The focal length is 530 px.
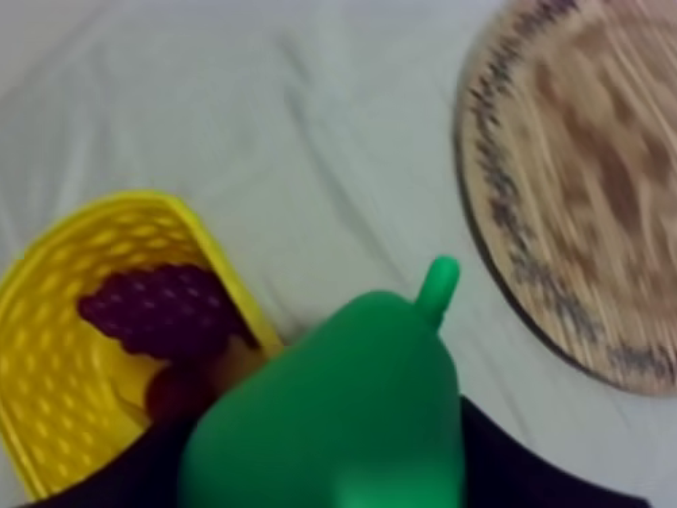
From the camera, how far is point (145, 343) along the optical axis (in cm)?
32.7

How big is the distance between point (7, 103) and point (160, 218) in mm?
283

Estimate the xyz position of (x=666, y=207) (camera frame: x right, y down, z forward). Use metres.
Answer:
(0.233, -0.033, 0.315)

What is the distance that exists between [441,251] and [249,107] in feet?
0.577

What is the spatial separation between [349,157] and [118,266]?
0.175m

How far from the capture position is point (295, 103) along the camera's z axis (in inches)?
14.63

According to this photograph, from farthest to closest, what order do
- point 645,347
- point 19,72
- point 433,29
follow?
point 19,72, point 433,29, point 645,347

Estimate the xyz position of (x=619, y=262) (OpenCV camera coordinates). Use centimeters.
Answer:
(19.2, 0.6, 31.9)

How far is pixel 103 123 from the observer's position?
39.9 centimetres

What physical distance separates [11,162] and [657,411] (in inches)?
22.73

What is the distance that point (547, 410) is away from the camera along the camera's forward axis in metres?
0.325

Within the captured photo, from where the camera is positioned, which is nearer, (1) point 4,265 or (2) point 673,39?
(2) point 673,39

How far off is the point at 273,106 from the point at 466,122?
141 mm

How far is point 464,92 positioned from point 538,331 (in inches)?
6.67

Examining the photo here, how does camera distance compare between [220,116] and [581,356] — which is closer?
[581,356]

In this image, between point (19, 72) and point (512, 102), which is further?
point (19, 72)

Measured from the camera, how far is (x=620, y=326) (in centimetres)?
31.5

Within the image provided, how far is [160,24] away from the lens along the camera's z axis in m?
0.397

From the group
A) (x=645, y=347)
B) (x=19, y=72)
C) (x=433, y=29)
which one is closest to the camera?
(x=645, y=347)

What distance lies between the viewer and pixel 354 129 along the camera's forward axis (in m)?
0.363

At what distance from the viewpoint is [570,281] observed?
12.73 inches

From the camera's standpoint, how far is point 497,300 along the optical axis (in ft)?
1.108

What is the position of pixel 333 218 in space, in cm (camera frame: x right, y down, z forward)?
(-0.4, -2.5, 36.1)
